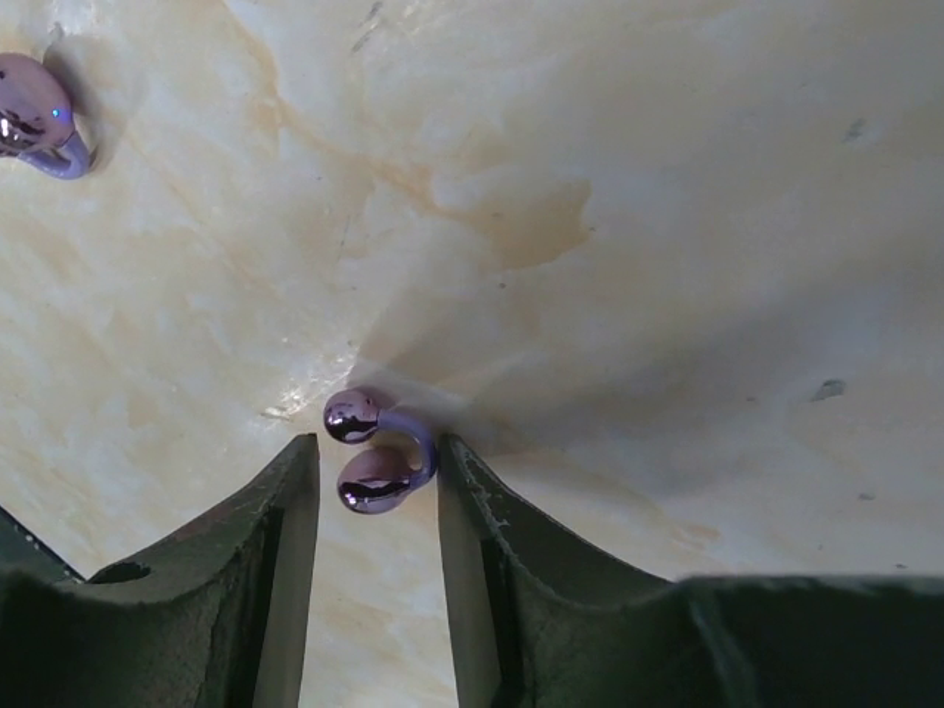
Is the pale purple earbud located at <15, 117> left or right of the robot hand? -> Left for the pale purple earbud located at <15, 117>.
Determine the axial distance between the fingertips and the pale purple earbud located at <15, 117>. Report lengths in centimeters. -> About 3.7 centimeters along the axis.
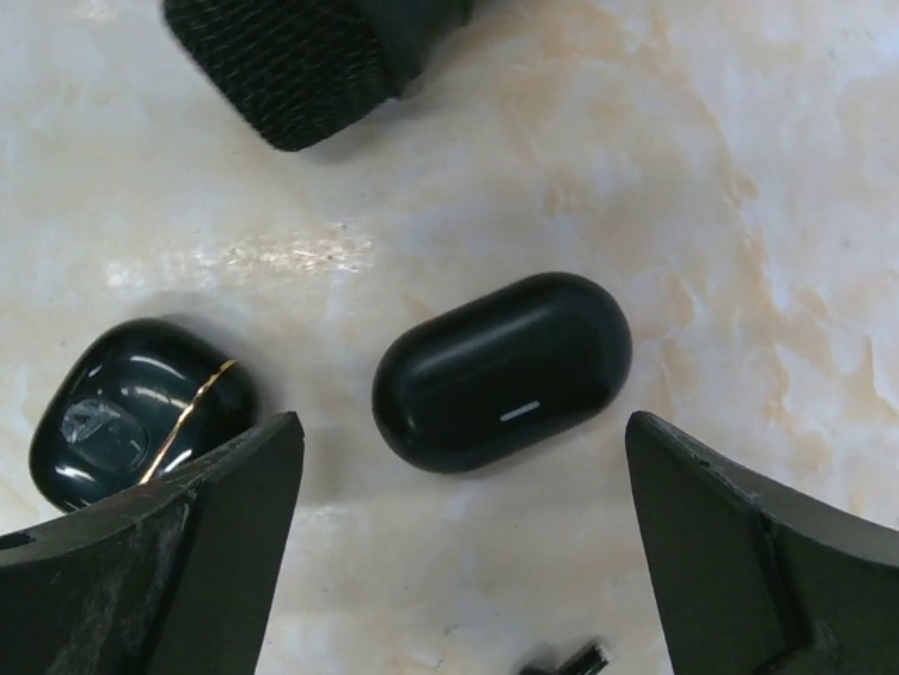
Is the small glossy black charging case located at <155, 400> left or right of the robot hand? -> Left for the small glossy black charging case located at <155, 400>.
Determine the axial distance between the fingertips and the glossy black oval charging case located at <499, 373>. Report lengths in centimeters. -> About 0.6 centimeters along the axis.
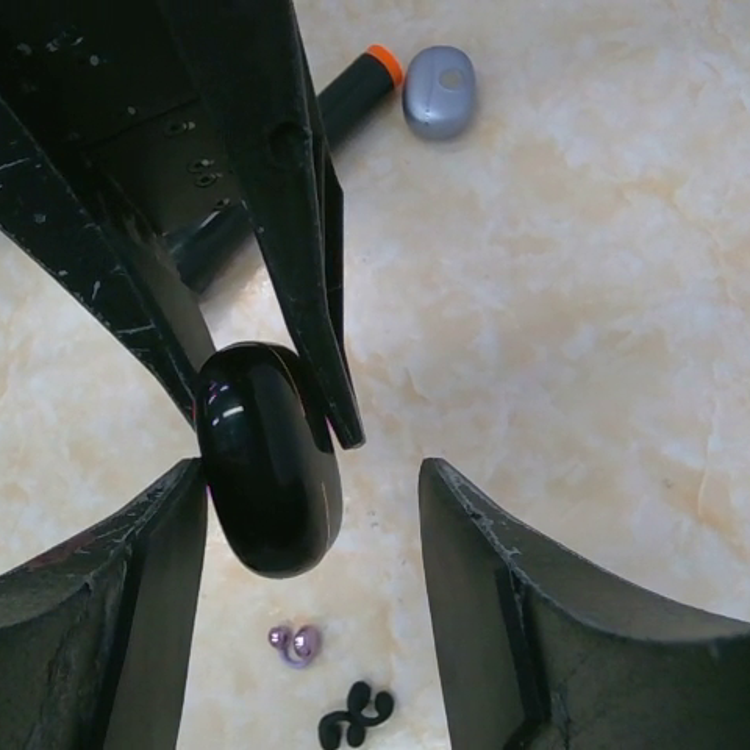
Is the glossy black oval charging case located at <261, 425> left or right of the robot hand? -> Left for the glossy black oval charging case.
